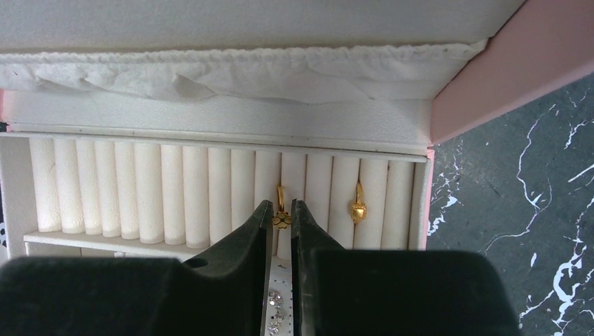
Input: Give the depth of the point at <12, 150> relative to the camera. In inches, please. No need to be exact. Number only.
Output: 7
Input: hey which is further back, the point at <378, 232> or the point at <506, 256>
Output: point at <506, 256>
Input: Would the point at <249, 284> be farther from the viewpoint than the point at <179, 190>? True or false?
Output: False.
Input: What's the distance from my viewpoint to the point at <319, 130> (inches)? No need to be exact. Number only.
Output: 5
